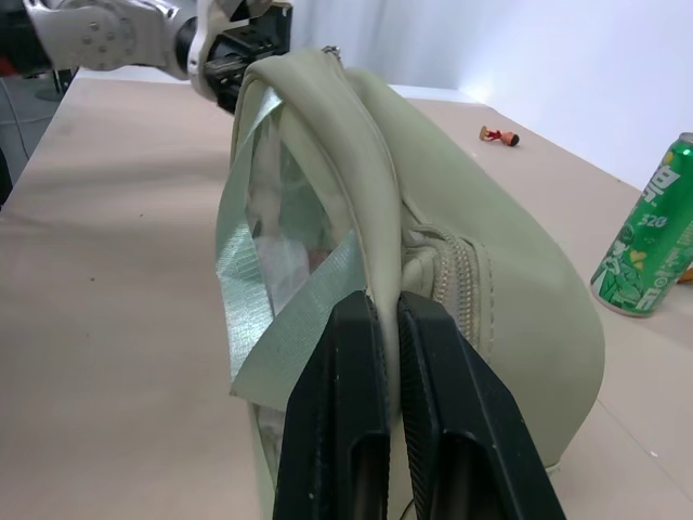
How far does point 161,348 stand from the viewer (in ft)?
0.823

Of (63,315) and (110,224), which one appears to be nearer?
(63,315)

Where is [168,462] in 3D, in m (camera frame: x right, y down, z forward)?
(-0.081, 0.094, 0.198)

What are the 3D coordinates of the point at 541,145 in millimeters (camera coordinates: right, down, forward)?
(337, -193, 717)

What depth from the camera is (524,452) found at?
60 millimetres

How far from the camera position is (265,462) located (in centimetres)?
20.4

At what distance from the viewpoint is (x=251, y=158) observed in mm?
193

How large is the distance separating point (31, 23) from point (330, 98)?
331mm

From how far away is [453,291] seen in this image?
0.343 ft

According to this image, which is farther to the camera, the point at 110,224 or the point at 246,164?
the point at 110,224

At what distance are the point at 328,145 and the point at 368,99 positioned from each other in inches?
1.14

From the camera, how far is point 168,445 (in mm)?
204

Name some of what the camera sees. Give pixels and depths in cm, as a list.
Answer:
- zipper [473,285]: 10.5 cm

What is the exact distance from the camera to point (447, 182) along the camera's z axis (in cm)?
12.4

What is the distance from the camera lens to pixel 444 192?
0.400 feet

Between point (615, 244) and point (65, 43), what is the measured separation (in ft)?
1.553

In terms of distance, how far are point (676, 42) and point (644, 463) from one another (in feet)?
1.878
